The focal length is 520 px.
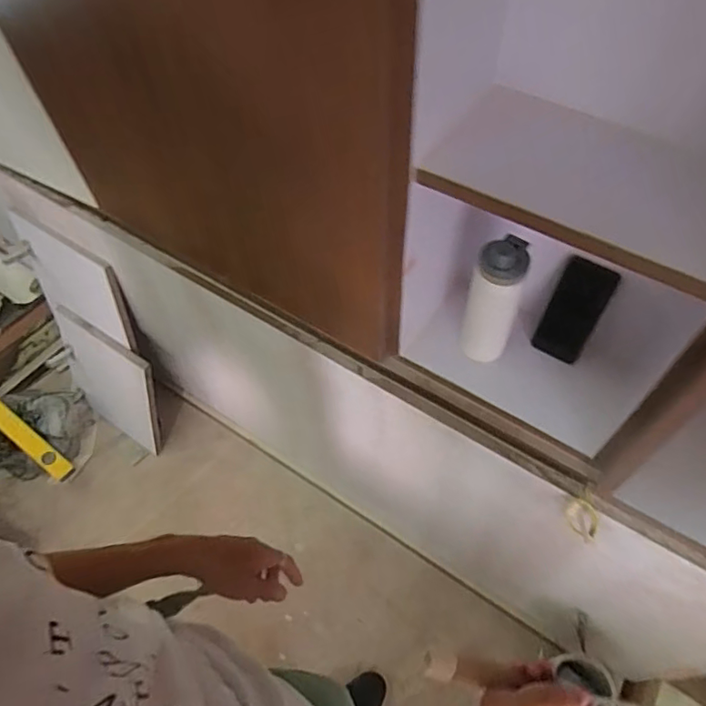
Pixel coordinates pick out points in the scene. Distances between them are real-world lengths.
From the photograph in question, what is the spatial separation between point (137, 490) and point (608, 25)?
4.872 feet

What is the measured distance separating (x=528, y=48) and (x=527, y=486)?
0.59 meters

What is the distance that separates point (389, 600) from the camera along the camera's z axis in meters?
1.27

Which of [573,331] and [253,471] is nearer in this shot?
[573,331]

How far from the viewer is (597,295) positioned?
84.8cm

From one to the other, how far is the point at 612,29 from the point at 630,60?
0.06 meters

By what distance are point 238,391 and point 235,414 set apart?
0.14m

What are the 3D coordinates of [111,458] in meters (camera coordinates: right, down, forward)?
(-0.692, 0.306, 1.546)

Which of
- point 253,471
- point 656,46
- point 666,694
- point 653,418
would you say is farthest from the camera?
point 253,471

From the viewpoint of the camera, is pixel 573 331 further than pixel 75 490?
No

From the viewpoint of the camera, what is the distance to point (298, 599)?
51.97 inches

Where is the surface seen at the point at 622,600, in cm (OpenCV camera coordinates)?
(46.8, 42.9, 88.2)

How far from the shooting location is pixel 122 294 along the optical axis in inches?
48.02

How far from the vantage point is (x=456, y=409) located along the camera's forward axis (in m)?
0.81

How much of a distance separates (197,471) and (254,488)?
0.17 meters

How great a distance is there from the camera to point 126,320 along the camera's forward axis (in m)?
1.33

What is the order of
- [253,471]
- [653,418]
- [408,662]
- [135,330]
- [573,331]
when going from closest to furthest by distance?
[653,418] → [573,331] → [408,662] → [135,330] → [253,471]

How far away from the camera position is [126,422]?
1.65 metres

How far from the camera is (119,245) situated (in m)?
1.09

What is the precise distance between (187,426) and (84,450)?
0.31 meters

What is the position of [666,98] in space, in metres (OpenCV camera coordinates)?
(0.426, -0.345, 0.684)

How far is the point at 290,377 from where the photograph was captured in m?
1.03

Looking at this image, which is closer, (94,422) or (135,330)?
(135,330)
